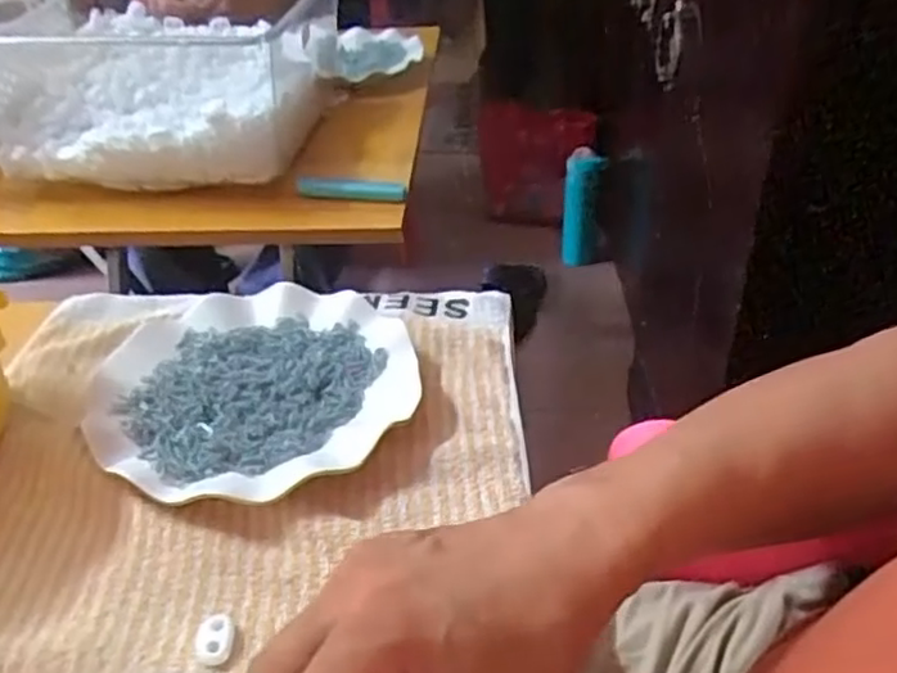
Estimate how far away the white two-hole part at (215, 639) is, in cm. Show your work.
Edges: (215, 614), (215, 666)
Actual span ≈ 2.3 cm
Span in pixels = 666 − 614 = 52 px
Focal length ≈ 810 px
Depth = focal length × actual span / span in pixels = 810 × 2.3 / 52 = 35.8 cm
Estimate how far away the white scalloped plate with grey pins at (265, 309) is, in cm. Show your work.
Edges: (92, 456), (408, 332)
Actual span ≈ 19.8 cm
Span in pixels = √((408 − 92)² + (456 − 332)²) = 339 px
Depth = focal length × actual span / span in pixels = 810 × 19.8 / 339 = 47.3 cm
